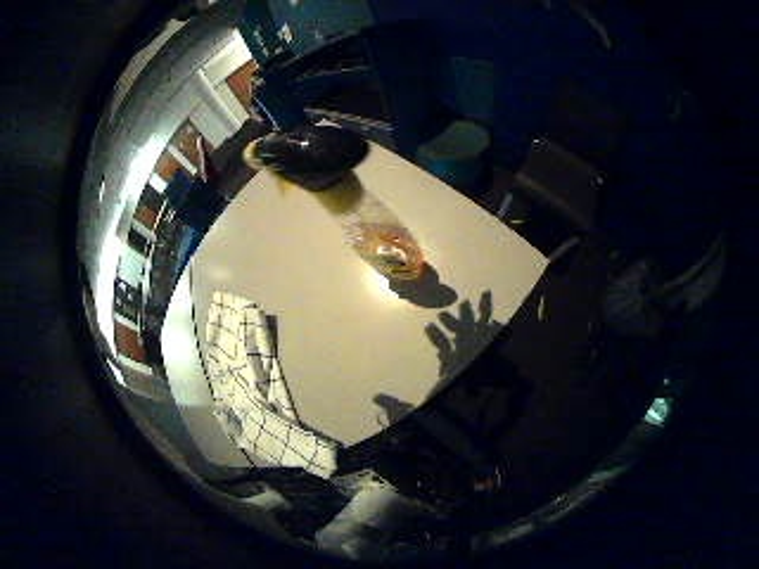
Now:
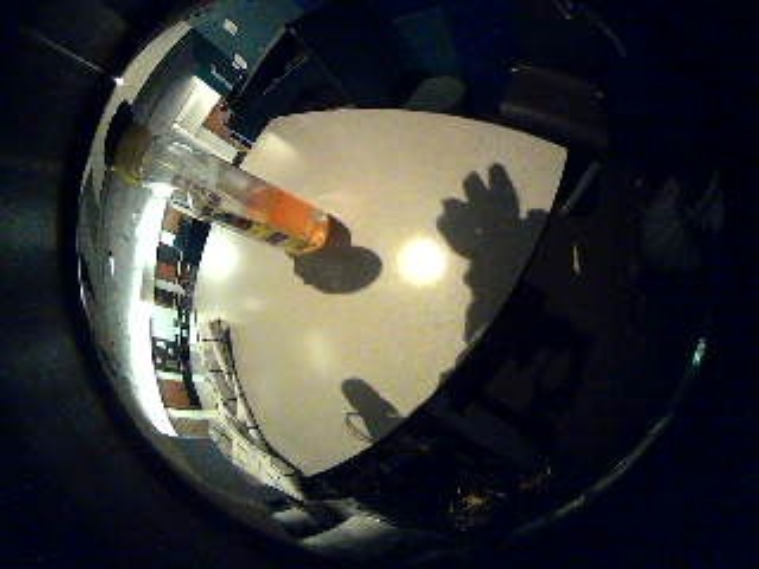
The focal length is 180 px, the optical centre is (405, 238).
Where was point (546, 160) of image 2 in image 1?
[537, 266]
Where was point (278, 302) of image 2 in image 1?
[367, 308]
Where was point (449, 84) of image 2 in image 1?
[476, 134]
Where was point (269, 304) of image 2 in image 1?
[354, 308]
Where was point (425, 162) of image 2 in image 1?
[483, 250]
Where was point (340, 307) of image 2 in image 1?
[426, 317]
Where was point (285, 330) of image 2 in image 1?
[374, 328]
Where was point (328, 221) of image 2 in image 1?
[420, 265]
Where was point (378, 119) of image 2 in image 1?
[454, 203]
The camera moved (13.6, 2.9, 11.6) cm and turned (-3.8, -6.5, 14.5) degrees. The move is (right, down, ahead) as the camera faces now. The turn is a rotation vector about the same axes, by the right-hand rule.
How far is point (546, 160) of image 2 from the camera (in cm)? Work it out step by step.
Match in image 1: (537, 266)
Lens distortion: too large to triangulate
Estimated depth ~ 10.2 cm
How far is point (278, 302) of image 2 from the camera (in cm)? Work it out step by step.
Match in image 1: (367, 308)
Lens distortion: too large to triangulate
Estimated depth ~ 16.3 cm
